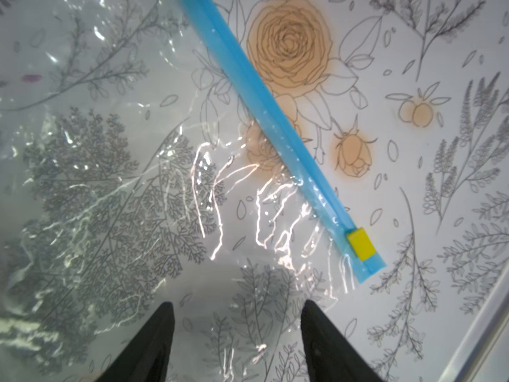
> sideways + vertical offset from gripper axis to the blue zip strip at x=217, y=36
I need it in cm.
Left: 0.8cm, up: 10.2cm.
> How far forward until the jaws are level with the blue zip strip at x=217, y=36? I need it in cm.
5.1cm.
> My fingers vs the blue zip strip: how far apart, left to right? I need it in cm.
Left: 0.8cm.
